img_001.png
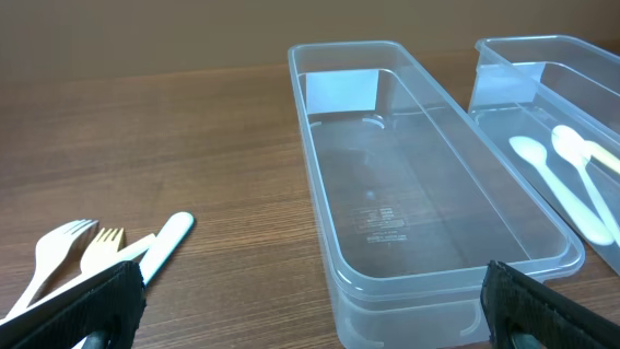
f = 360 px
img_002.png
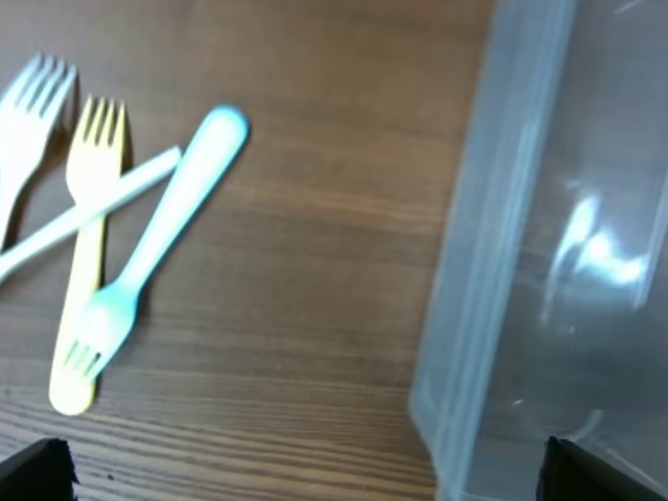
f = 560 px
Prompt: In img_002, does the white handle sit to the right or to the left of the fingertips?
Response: Left.

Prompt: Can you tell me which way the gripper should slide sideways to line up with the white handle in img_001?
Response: Right.

